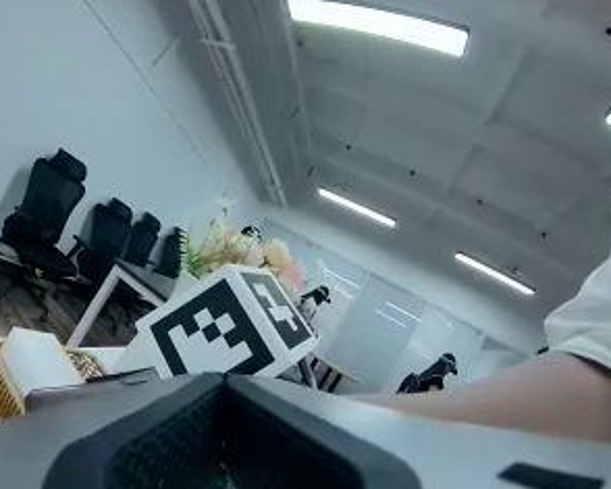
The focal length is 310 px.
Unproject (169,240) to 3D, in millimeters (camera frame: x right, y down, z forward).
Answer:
(-1705, -43, 3706)

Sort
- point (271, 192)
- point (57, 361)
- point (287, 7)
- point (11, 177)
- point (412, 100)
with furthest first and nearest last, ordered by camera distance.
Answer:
point (271, 192), point (412, 100), point (287, 7), point (11, 177), point (57, 361)

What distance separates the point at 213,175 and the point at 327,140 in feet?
6.462

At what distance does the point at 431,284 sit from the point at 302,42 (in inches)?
160.15

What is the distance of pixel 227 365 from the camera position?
14.8 centimetres

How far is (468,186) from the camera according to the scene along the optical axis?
4.274 meters

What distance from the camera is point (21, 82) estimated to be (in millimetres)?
1369

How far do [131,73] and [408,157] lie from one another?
11.916 ft

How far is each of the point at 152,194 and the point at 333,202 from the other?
3.420 meters

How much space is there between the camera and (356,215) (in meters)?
5.662

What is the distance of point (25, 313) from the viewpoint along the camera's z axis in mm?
1590

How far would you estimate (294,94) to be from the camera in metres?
3.994

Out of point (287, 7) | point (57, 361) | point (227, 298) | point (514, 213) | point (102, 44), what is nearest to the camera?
point (227, 298)

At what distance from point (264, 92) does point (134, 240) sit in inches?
98.38

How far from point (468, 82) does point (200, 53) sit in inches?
106.30

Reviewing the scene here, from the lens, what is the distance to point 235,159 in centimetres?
442.6

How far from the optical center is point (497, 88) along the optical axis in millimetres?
2687

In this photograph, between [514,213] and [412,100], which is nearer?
[412,100]

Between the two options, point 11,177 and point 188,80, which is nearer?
point 11,177

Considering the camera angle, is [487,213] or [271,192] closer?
[487,213]

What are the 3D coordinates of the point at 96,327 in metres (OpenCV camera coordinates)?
(-1.670, 0.721, 2.159)

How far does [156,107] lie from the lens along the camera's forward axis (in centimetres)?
262.8

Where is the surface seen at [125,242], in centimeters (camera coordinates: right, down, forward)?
(-174.2, -0.7, 273.2)
